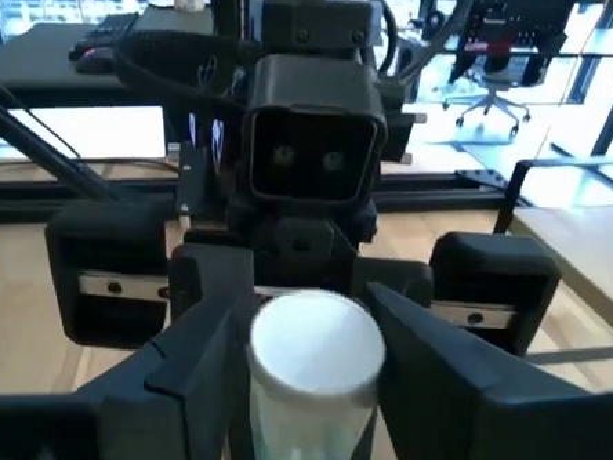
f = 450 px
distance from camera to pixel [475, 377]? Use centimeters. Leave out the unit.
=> 6.5
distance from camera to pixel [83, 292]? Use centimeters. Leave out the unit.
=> 16.2
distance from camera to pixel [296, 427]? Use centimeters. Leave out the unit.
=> 8.3
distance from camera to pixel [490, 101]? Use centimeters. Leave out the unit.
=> 348.6
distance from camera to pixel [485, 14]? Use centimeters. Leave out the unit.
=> 193.4
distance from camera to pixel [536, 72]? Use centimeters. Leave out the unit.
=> 322.7
